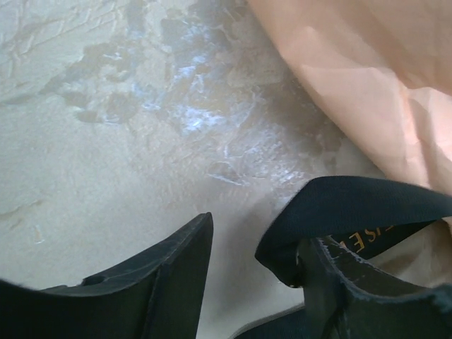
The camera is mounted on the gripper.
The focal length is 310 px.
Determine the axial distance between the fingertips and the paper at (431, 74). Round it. 0.04 m
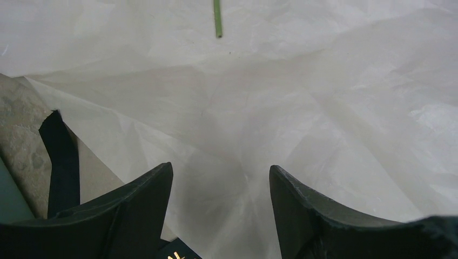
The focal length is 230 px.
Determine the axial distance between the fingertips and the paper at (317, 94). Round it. 0.07 m
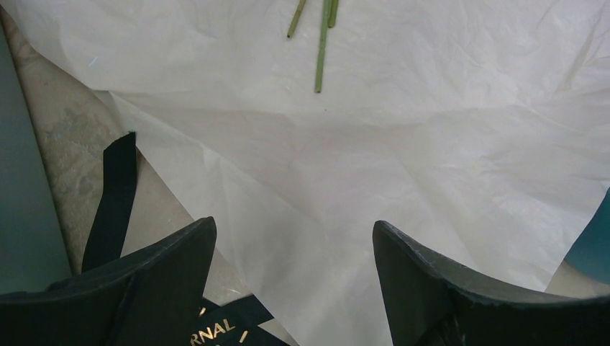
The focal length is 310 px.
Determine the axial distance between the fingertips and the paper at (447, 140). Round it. 0.12 m
